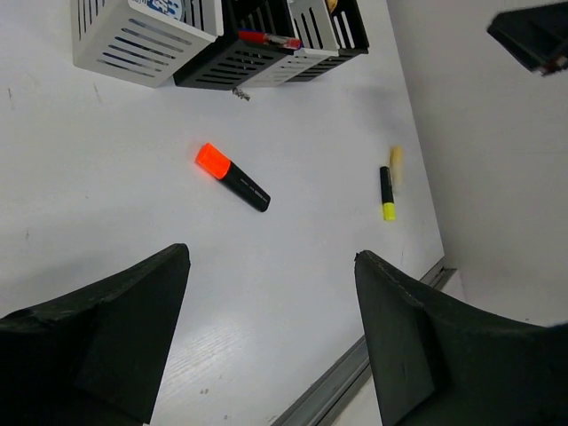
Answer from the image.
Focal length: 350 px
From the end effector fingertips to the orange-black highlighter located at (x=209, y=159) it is 24.0 centimetres.
